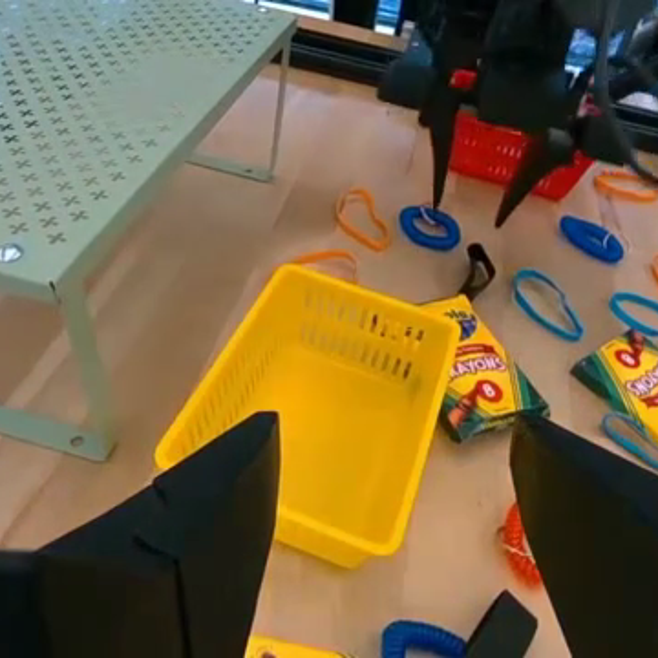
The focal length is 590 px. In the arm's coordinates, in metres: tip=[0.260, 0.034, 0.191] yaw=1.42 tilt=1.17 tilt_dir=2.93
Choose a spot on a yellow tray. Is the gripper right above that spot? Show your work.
Yellow tray: at (337, 355)
Where the gripper would land: below the image
Error right in the image ≈ 0.015 m
Error up in the image ≈ 0.207 m
Image right, in the arm's axes = (cos(yaw), sin(yaw)) = (cos(1.42), sin(1.42)) = (0.150, 0.989)
Image up, in the arm's axes = (-sin(yaw), cos(yaw)) = (-0.989, 0.150)
Move = error right · image right + error up · image up = 0.015 · (0.150, 0.989) + 0.207 · (-0.989, 0.150) = (-0.202, 0.046) m
New position = tip + move = (0.260, 0.034) + (-0.202, 0.046) = (0.058, 0.080) m
Distance to move = √((-0.202)² + 0.046²) = 0.207 m
Lined up (within 0.02 m)? 0.207 ≥ 0.02, so no
